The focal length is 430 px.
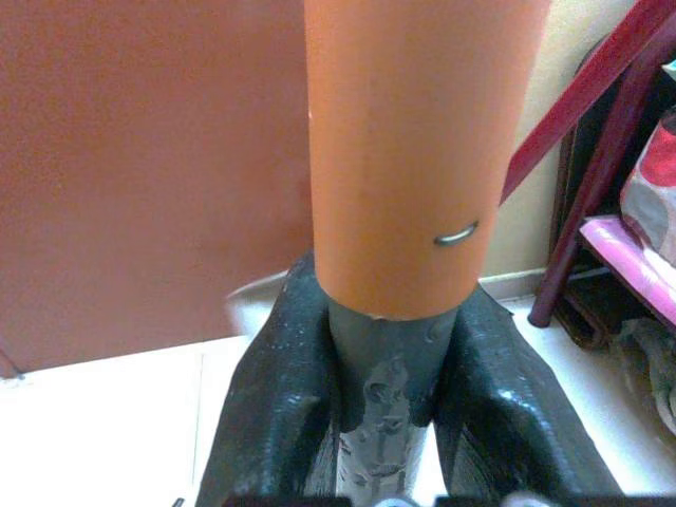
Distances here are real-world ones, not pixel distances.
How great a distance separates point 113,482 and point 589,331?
1.01 m

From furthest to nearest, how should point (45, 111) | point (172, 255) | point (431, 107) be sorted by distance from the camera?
point (172, 255) → point (45, 111) → point (431, 107)

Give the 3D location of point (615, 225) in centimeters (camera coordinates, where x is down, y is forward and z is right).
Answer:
(-5.0, 79.1, 50.3)

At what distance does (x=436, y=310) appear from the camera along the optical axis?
6.1 cm

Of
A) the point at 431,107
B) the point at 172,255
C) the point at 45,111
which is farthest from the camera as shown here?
the point at 172,255

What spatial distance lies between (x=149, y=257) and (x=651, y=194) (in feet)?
3.02

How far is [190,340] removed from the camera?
101.4 cm

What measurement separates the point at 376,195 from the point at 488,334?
1.10 inches

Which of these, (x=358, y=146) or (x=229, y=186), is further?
(x=229, y=186)

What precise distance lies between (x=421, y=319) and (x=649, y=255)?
83.5 centimetres

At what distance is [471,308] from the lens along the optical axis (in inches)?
2.75

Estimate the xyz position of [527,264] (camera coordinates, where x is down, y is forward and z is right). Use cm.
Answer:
(3.0, 105.6, 45.5)

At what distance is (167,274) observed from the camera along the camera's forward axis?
0.89m

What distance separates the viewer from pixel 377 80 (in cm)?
5.3

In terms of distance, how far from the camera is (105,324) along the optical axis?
3.074ft

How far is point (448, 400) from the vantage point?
0.07m

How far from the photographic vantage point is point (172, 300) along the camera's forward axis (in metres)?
0.93

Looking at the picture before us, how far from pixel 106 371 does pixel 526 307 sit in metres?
1.01

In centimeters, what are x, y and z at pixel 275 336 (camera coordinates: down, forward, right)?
(1.3, 6.6, -1.0)

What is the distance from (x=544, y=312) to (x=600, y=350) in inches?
5.46

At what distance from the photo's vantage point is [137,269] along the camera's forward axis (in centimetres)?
87.0

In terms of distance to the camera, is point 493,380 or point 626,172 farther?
point 626,172

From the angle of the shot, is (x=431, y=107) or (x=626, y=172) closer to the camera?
(x=431, y=107)
